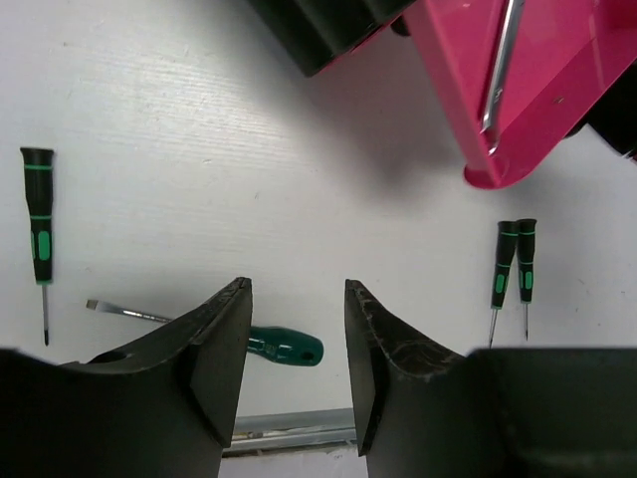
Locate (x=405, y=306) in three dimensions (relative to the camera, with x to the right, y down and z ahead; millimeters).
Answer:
(97, 65, 400)

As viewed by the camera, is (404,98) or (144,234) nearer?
(144,234)

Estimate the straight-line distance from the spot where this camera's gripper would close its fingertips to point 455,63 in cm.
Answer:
14.8

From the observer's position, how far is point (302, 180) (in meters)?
0.344

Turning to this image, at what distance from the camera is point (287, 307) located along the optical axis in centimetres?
35.7

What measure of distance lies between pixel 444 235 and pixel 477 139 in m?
0.185

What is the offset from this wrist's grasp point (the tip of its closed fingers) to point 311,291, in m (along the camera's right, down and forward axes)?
(0.005, 0.028, 0.213)

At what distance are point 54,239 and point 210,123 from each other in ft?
0.480

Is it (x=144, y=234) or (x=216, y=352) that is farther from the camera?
(x=144, y=234)

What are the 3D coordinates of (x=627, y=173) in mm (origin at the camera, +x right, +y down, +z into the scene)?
(393, -86, 480)

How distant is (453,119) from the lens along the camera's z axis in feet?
0.752

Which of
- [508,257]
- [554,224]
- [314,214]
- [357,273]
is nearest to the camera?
[314,214]

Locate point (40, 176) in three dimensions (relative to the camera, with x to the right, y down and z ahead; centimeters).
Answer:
(-18.7, -4.6, 26.8)

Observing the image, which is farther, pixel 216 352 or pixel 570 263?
pixel 570 263

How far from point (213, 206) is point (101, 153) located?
0.298 feet

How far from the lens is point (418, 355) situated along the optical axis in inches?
3.03

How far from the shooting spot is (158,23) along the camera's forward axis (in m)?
0.289

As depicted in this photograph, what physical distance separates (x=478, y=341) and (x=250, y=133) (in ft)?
1.090

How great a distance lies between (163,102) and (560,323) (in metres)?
0.503

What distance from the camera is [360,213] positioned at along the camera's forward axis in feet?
1.207

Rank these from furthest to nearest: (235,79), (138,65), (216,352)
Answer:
(235,79) > (138,65) > (216,352)

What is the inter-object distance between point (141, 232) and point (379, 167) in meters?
0.216

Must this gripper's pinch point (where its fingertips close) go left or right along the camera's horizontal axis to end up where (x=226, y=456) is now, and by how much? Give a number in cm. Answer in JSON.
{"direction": "left", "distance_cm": 1.7}

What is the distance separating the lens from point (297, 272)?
355 millimetres

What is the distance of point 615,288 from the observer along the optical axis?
50.3 cm

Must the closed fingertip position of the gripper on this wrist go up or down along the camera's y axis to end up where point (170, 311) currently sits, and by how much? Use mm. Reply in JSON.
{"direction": "down", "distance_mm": 40}

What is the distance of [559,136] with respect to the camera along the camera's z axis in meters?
0.255
